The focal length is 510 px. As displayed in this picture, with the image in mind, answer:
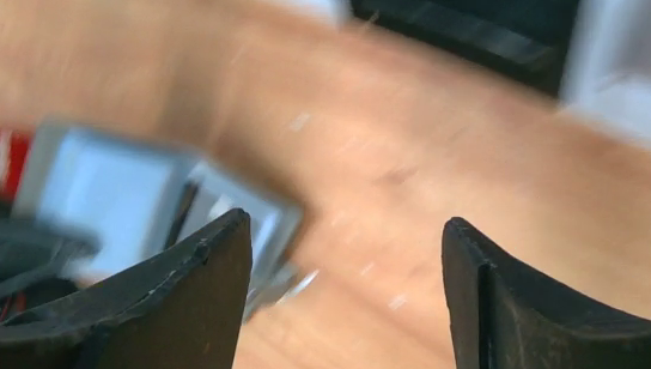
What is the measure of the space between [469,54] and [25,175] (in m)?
0.25

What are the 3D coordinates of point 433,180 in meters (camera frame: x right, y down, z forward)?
(0.061, -0.002, 0.281)

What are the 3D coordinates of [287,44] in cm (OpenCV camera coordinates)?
(-2.4, -9.0, 33.0)

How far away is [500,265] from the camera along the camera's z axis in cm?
10.1

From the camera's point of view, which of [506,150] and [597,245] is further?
[506,150]

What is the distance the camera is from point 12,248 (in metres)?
0.31

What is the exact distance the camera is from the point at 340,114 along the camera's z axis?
312 mm

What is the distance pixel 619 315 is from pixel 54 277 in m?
0.34

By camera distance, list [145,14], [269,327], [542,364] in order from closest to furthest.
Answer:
[542,364] → [269,327] → [145,14]

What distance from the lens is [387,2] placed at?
250mm

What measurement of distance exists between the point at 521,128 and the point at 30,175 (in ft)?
0.88

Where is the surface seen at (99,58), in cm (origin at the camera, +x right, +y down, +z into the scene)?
(-18.7, -10.6, 43.9)

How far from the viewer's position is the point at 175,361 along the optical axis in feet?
0.30

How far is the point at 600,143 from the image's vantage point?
9.17 inches

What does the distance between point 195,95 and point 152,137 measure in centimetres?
5.6

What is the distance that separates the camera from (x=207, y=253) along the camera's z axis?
0.376ft

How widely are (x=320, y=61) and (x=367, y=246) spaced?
117 mm

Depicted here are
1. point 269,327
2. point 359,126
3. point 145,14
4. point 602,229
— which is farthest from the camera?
point 145,14

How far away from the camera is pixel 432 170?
28.1 centimetres

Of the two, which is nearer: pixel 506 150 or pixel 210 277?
pixel 210 277

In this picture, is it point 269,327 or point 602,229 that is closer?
point 602,229

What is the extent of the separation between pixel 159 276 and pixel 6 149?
456 millimetres

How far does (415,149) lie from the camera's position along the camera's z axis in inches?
11.27
